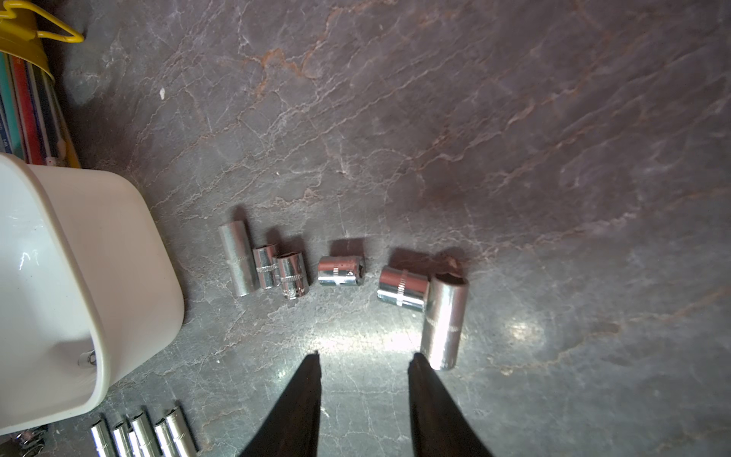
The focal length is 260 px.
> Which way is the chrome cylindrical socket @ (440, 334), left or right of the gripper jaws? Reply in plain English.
I'd say right.
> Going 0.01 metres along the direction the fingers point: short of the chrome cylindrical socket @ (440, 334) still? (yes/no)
yes
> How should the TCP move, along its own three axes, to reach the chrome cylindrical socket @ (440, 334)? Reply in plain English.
Go 0.041 metres right, 0.020 metres down and 0.035 metres forward.
